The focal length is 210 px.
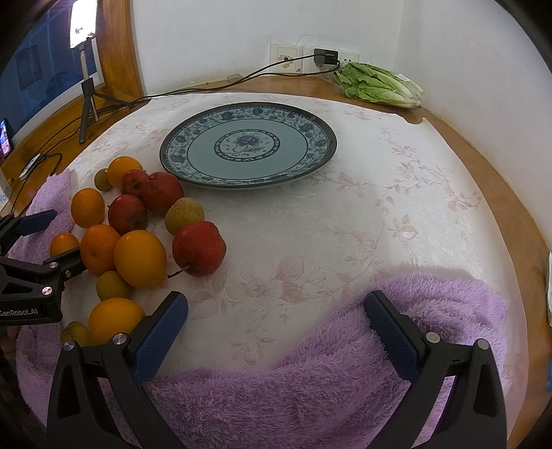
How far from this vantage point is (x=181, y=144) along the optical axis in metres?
0.197

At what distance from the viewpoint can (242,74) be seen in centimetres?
43.3

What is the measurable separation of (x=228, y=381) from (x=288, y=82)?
53.3 cm

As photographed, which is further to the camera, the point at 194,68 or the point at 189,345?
the point at 194,68

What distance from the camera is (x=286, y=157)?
189 millimetres

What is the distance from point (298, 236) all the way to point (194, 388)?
0.110 m

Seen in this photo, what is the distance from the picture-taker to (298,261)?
0.428 ft

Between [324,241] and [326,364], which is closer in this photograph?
[326,364]

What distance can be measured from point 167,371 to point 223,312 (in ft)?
0.163

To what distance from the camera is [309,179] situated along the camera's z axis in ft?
0.580

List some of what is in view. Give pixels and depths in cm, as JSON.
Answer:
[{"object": "plate", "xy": [247, 146], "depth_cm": 20.1}]

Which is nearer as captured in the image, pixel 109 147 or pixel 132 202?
pixel 132 202

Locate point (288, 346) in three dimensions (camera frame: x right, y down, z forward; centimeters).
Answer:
(0.6, 6.0, 10.0)

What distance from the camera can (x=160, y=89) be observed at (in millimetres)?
389

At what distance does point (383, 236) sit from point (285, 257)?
0.249 feet

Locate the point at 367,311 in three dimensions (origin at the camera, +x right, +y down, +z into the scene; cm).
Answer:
(4.8, 4.2, 10.1)

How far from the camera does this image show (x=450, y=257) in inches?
5.29

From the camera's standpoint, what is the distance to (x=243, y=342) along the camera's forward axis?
0.330ft
